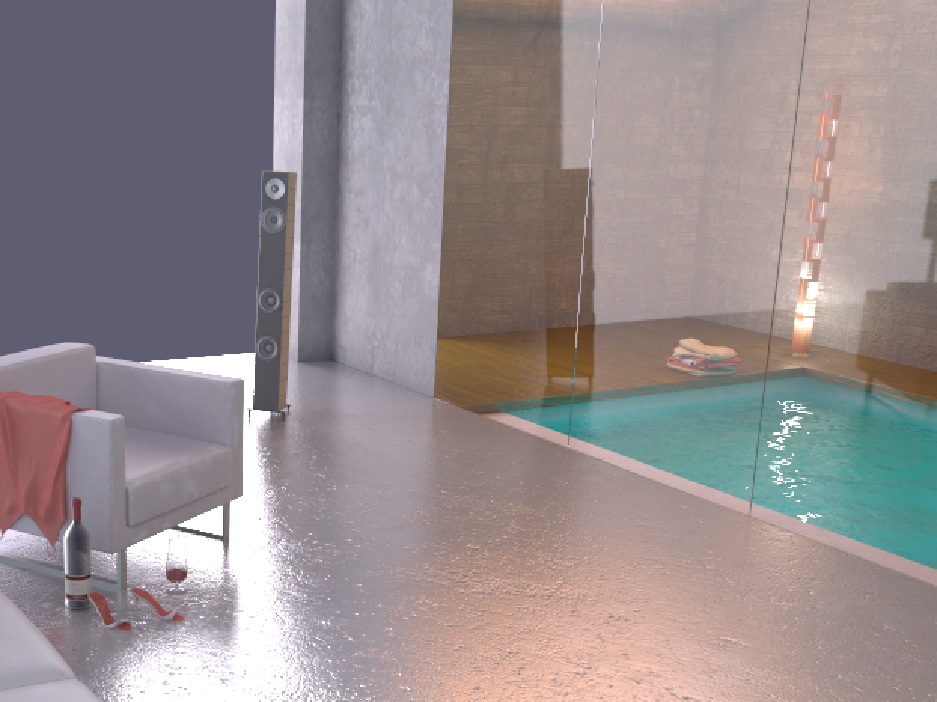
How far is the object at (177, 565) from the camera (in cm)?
533.5
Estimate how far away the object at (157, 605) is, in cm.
512.4
